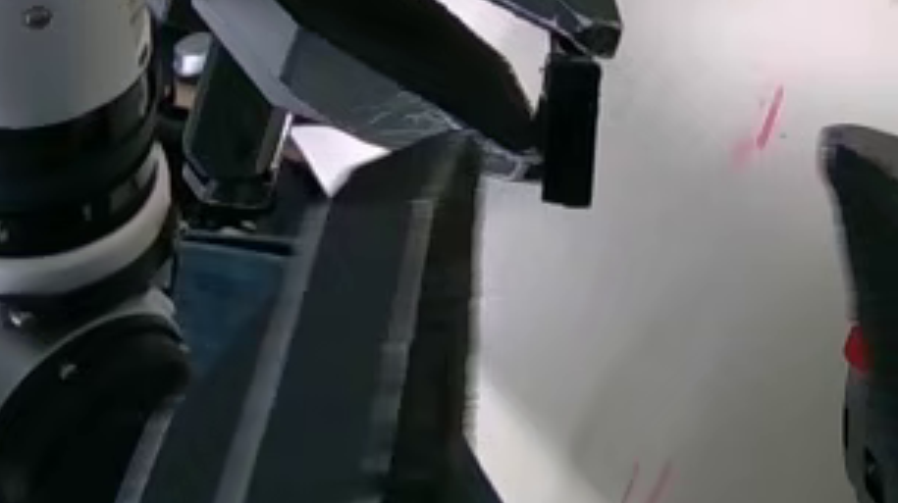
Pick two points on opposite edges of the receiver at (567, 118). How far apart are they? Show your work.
Real span ≈ 1.4 cm
Endpoints: (561, 204), (572, 57)
Span in the image = √((572 − 561)² + (204 − 57)²) = 147 px
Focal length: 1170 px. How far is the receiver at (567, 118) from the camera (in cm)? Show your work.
Distance = focal length × real span / span in the image = 1170 × 1.4 / 147 = 11.1 cm
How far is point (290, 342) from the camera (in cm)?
6.5
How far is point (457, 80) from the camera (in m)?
0.129
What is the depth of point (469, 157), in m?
0.092
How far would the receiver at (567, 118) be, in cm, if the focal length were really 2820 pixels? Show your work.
Distance = focal length × real span / span in the image = 2820 × 1.4 / 147 = 26.9 cm
